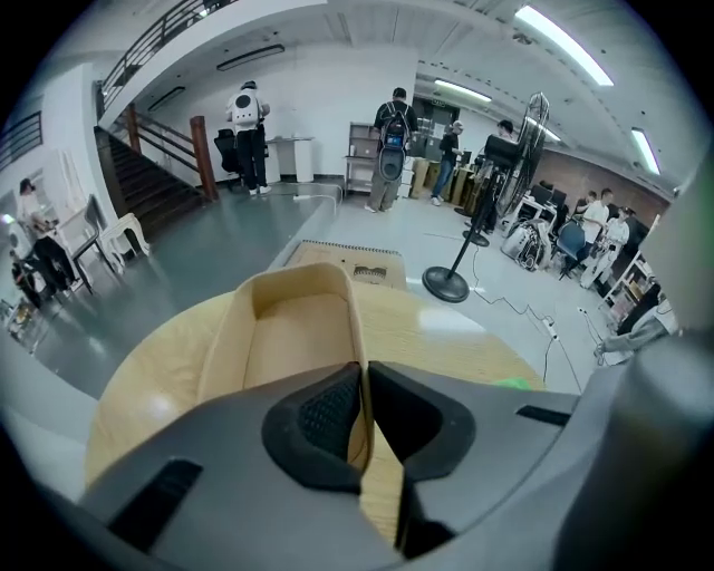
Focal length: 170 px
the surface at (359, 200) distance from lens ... 278 centimeters
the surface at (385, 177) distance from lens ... 204 centimeters
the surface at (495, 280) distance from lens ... 143 centimeters
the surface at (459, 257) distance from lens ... 113 centimeters
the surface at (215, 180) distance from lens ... 261 centimeters
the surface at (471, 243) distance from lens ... 194 centimeters
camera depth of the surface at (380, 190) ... 224 centimeters
